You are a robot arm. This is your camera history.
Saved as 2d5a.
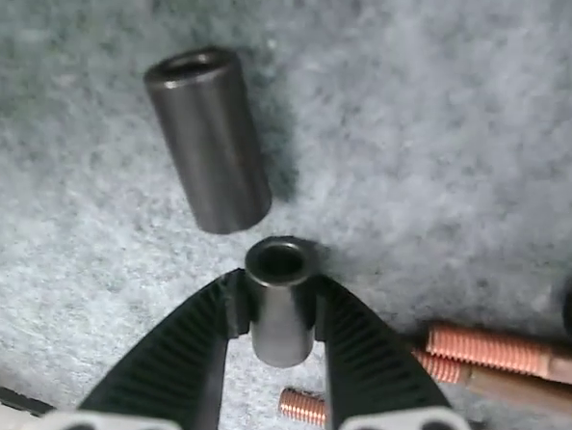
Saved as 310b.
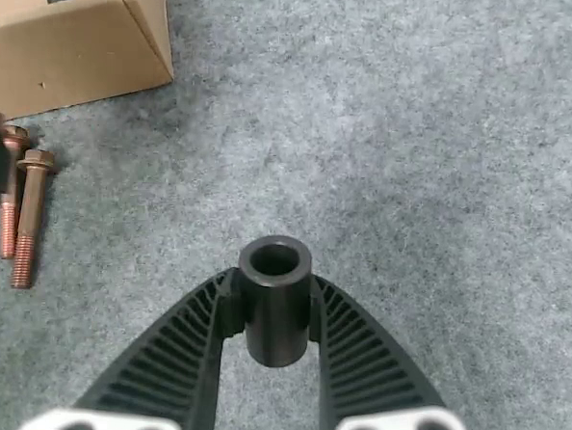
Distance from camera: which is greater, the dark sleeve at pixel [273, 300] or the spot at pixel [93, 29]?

the spot at pixel [93, 29]

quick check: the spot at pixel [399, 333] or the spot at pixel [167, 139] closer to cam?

the spot at pixel [399, 333]

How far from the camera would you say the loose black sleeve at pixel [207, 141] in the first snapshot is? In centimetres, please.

8 centimeters

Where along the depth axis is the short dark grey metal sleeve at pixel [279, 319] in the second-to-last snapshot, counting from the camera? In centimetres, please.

11 centimeters

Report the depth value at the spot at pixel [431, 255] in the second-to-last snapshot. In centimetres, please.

11 centimeters

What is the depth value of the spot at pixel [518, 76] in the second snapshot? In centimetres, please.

24 centimeters

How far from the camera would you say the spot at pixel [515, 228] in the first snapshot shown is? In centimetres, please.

10 centimeters

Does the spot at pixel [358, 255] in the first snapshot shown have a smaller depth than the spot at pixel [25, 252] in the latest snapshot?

yep

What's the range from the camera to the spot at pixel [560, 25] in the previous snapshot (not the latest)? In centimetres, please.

7 centimeters

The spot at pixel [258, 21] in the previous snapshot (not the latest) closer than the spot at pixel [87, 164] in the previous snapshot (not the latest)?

yep

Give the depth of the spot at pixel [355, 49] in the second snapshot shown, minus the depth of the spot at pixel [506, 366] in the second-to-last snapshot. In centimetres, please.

15 centimeters

